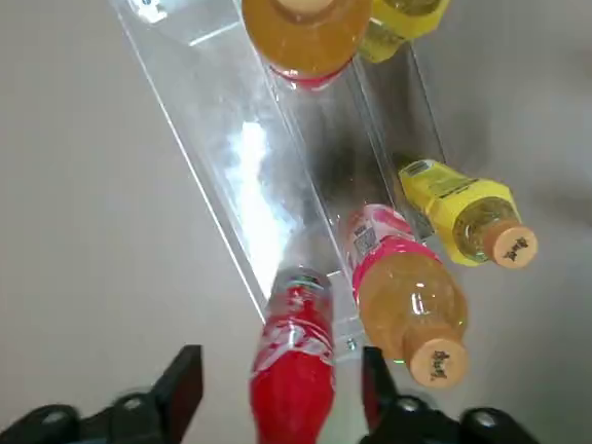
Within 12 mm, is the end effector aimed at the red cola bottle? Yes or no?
No
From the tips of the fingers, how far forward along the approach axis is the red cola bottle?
~46 mm
